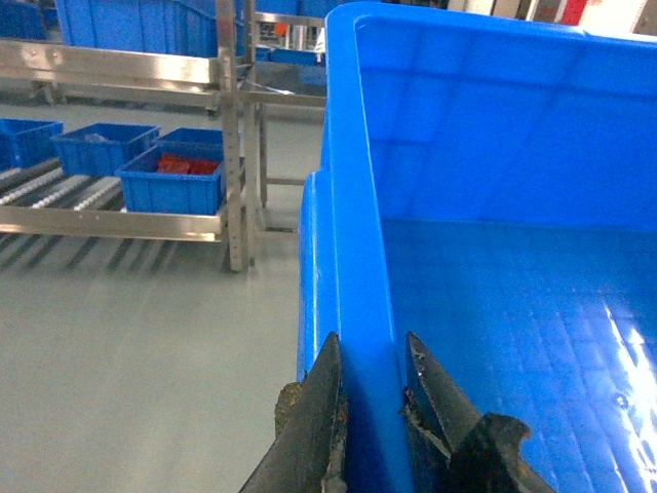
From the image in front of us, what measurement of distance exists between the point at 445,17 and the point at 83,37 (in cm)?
126.0

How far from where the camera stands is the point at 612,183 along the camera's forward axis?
0.323 metres

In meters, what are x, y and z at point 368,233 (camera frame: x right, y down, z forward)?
(0.009, -0.007, 0.123)

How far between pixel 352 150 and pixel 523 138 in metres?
0.172

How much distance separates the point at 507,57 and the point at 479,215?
0.483 ft

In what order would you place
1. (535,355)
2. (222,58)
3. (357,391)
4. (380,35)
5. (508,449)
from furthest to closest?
(222,58), (535,355), (380,35), (357,391), (508,449)

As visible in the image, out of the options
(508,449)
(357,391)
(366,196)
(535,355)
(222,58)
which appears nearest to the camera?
(508,449)

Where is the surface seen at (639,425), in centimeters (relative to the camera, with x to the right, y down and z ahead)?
(18.4, 10.3, 25.6)

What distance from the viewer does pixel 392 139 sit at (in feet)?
0.880

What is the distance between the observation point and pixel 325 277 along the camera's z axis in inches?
4.82

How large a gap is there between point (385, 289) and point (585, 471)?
205mm

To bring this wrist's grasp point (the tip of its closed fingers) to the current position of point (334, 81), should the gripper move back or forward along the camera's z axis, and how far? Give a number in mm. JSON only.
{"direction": "forward", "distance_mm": 69}

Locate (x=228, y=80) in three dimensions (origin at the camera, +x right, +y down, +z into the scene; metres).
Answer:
(-0.347, -0.559, 1.310)

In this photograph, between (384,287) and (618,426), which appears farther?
(618,426)

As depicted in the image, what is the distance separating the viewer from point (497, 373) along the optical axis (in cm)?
26.8

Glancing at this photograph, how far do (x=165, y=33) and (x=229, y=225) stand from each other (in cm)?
68.1

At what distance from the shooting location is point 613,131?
0.880 ft

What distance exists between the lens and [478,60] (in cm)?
21.7

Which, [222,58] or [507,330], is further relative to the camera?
[222,58]

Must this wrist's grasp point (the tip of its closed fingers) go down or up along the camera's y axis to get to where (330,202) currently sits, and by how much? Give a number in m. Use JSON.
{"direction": "up", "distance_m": 0.042}

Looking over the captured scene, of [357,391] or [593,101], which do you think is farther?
[593,101]

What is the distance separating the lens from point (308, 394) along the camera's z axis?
0.252 feet

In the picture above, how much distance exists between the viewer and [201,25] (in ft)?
4.310

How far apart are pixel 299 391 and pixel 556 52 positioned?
0.728ft

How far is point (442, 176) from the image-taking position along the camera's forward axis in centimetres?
30.3

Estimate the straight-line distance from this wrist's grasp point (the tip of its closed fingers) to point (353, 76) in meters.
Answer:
0.121

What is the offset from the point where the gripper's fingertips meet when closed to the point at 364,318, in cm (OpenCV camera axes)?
(-0.2, -0.7, 0.4)
